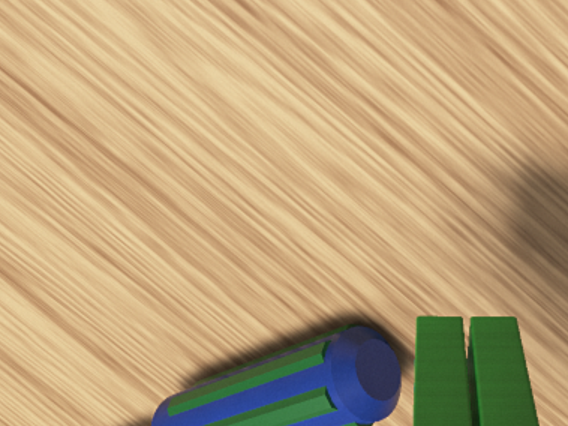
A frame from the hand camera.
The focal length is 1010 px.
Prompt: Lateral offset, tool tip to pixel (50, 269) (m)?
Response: 0.081 m to the left

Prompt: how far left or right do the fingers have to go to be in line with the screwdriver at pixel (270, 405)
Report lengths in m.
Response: 0.030 m to the left

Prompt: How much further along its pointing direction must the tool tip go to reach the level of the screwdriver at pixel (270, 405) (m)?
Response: 0.040 m

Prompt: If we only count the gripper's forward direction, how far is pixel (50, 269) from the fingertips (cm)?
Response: 7.7 cm

